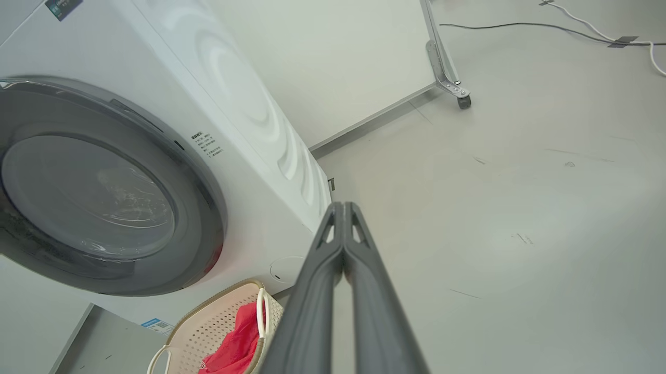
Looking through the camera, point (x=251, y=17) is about 29 inches away.
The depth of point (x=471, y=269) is 18 inches.
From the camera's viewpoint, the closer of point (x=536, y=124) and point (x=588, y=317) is point (x=588, y=317).
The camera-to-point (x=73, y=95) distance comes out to 12 inches.
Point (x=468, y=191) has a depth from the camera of 24 inches.
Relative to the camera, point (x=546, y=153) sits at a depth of 22 inches.
